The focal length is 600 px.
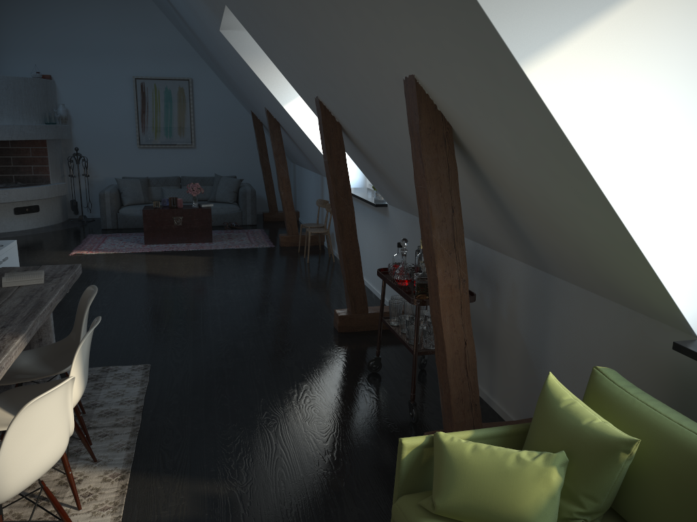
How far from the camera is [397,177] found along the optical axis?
168 inches

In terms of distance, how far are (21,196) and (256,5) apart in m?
6.88

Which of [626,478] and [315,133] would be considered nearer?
[626,478]

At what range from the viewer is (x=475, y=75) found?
202 centimetres

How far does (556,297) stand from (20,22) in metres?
10.1

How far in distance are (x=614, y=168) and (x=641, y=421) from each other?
31.2 inches

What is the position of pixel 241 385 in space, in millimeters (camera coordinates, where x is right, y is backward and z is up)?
(-698, -3927, -808)

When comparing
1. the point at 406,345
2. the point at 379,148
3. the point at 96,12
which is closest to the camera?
the point at 406,345

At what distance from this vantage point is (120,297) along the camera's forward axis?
585cm

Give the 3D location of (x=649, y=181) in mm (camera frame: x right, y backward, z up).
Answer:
(955, -1919, 252)

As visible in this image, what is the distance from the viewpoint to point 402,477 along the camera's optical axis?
82.4 inches

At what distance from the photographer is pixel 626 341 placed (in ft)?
8.09

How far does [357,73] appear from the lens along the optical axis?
3.16 metres

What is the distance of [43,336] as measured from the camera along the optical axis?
364cm

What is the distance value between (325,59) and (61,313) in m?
3.44

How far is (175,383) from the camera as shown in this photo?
12.9 ft

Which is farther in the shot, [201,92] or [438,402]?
[201,92]

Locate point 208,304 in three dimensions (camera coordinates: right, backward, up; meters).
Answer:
(-1.31, -5.66, -0.41)

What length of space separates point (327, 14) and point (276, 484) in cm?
224

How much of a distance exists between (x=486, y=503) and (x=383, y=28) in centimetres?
177

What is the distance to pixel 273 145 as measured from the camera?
800cm

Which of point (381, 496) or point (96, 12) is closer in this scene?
point (381, 496)

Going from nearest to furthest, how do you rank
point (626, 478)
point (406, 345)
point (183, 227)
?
1. point (626, 478)
2. point (406, 345)
3. point (183, 227)
